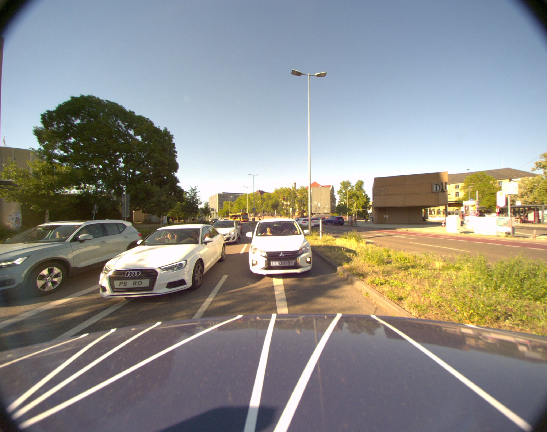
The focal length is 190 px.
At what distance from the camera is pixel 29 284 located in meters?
3.88

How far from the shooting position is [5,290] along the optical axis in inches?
143

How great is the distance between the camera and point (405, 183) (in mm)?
28959

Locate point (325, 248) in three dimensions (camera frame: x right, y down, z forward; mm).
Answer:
(2342, 1401, 8913)

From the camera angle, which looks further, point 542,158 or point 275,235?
point 542,158

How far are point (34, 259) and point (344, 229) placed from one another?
23.7 metres

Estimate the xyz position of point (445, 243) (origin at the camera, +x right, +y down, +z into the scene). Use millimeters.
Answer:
(9417, 1422, 10578)

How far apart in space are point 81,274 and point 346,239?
1077cm

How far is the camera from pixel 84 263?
5090mm

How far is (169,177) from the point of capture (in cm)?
2974

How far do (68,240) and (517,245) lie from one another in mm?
19190

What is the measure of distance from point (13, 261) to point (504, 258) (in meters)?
14.3

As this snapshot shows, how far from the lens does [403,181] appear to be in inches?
1143

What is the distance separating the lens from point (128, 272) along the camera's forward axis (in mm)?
3527

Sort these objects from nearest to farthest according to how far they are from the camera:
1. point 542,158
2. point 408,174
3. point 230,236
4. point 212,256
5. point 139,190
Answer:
point 212,256
point 230,236
point 139,190
point 408,174
point 542,158

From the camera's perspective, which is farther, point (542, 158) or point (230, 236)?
point (542, 158)

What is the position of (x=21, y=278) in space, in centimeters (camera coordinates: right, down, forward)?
(-496, 119, 377)

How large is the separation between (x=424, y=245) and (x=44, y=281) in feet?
47.5

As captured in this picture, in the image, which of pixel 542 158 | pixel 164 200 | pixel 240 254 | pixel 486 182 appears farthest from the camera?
pixel 486 182

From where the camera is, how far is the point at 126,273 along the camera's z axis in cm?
351

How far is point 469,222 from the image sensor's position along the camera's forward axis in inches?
742

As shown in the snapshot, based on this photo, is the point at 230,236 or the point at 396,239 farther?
the point at 396,239

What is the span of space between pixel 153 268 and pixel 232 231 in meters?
7.84
